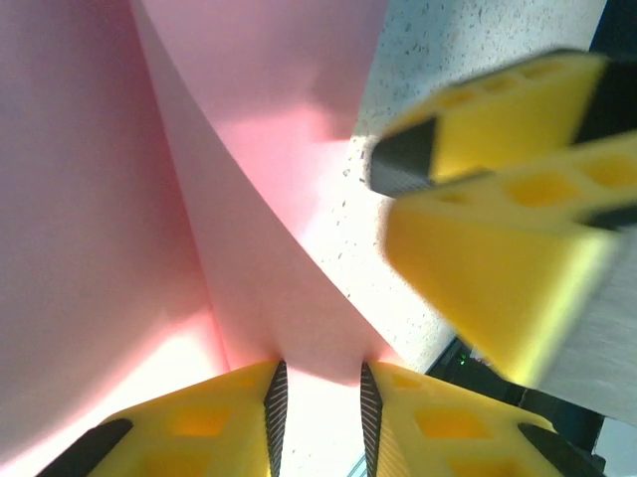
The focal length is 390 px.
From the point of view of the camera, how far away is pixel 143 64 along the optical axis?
69mm

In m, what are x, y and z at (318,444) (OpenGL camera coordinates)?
(0.000, -0.113, -0.210)

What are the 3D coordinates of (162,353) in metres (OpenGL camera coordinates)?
(-0.040, -0.029, -0.098)

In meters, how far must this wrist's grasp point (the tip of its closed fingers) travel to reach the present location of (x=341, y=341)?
0.02

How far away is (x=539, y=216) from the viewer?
0.197 ft

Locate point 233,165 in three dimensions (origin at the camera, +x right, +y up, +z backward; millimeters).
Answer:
(-21, 18, -94)

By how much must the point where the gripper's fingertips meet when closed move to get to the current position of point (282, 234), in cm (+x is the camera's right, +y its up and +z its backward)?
(-1.2, 3.5, -2.1)

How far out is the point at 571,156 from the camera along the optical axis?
0.07 metres

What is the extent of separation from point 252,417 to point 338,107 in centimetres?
9.0

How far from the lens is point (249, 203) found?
10.1cm

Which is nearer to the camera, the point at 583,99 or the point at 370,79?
the point at 583,99

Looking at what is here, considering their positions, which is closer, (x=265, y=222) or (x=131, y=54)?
(x=131, y=54)

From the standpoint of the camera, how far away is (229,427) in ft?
0.21

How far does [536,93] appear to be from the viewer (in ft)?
0.33

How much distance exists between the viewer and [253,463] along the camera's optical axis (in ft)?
0.22

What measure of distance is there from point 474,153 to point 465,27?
9.4cm

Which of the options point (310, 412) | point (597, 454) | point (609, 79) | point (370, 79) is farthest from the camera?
point (597, 454)

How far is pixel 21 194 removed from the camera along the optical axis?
62 mm

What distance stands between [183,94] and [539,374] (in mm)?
86

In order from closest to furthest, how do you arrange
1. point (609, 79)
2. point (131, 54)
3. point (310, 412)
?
point (131, 54)
point (609, 79)
point (310, 412)

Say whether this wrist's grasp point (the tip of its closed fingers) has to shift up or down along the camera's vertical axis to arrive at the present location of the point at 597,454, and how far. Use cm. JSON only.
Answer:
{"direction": "down", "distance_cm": 14.6}

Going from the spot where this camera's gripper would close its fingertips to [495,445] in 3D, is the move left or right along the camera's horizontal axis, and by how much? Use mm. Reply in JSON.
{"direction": "right", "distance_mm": 26}

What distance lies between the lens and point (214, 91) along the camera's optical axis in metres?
0.08

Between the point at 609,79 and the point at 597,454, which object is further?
the point at 597,454

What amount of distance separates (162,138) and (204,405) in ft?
0.17

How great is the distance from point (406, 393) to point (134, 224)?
0.209 ft

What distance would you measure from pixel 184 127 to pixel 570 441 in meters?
0.39
